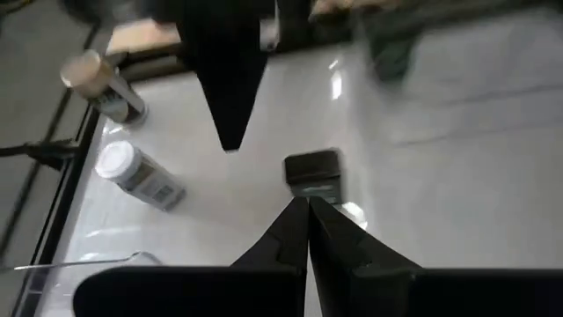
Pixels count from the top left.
depth of the tan lid at (x=86, y=73)
Report lengths in cm. Return JSON. Answer: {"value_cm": 38.1}
Give me a length estimate for the white-lidded jar at (x=126, y=166). Report lengths in cm. Return JSON. Answer: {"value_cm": 11.7}
What width must the gripper clear to close on the tan lid at (x=86, y=73)? Report lengths in cm. Return JSON. Answer: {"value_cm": 6.0}
The white-lidded jar at (x=126, y=166) is how far from the camera? Report lengths in cm. Return JSON. Answer: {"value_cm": 30.1}
How wide is the white-lidded jar at (x=126, y=166) where the fingers would close on it? Report lengths in cm. Return JSON. Answer: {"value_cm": 4.8}
